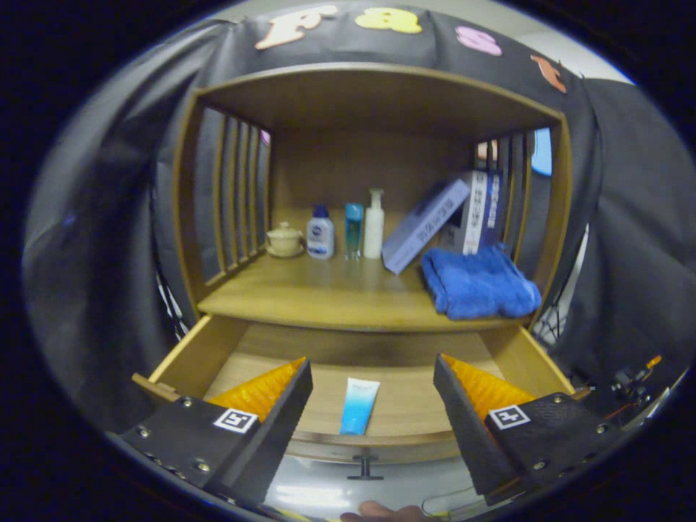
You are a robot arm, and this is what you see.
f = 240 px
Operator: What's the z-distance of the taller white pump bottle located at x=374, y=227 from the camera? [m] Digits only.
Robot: 0.547
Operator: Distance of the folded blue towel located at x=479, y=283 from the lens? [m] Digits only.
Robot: 0.295
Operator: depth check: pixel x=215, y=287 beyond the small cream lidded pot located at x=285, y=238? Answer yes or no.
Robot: No.
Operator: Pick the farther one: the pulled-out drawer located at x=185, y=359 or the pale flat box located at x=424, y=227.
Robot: pale flat box
